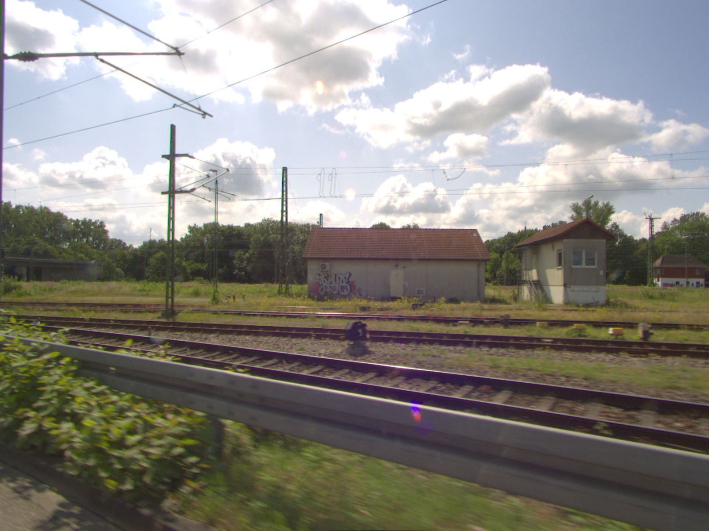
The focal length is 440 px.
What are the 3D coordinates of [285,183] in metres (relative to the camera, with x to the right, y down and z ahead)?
(-6.84, -7.83, 43.77)

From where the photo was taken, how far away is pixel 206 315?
21.0 m

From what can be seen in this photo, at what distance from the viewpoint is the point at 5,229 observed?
8243mm

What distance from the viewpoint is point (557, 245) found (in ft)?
106

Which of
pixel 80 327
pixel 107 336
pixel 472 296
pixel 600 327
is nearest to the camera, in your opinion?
pixel 107 336

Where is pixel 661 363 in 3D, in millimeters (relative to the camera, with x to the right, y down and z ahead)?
(6899, 2125, 9384)

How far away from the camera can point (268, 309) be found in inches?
994

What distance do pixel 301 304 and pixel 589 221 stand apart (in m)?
21.4

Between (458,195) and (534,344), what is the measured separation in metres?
11.2

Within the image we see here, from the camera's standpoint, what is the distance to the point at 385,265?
3708cm

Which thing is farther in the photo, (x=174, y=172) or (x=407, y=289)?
(x=407, y=289)

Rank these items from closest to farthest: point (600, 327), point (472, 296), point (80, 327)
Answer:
1. point (80, 327)
2. point (600, 327)
3. point (472, 296)

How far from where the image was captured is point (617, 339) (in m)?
13.1

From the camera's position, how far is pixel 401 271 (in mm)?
37006

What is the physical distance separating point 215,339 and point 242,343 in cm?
113

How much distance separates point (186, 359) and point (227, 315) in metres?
11.9

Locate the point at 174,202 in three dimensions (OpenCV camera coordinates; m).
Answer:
(-8.33, -2.83, 20.72)

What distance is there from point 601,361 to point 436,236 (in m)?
32.1

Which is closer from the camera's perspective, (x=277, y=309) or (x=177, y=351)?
(x=177, y=351)

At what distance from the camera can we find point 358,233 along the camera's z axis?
40.9 m

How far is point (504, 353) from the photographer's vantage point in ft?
34.9

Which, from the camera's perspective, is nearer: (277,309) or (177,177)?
(177,177)

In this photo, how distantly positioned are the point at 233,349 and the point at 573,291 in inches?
1097
